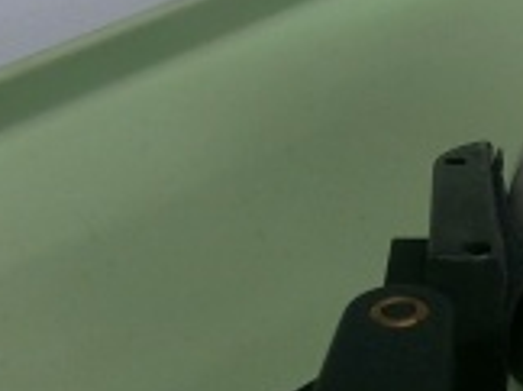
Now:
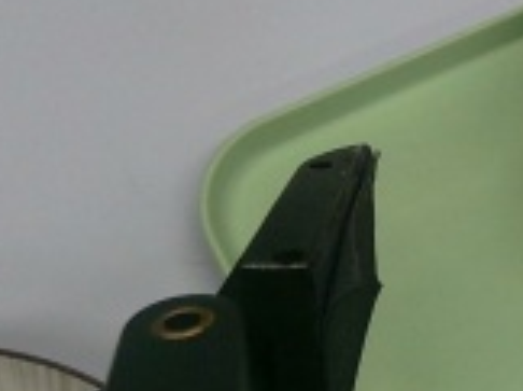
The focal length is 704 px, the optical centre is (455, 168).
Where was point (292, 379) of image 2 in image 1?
on the gripper
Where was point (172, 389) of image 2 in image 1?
on the gripper
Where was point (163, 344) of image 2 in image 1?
on the gripper
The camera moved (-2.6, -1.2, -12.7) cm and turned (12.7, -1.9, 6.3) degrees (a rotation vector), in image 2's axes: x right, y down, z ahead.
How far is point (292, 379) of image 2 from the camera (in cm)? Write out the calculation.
Match in image 1: it moves with the camera, so can't triangulate
Depth by eye ~ 7.8 cm
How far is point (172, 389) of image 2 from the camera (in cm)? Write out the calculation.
Match in image 1: it moves with the camera, so can't triangulate
Depth by eye ~ 6.2 cm
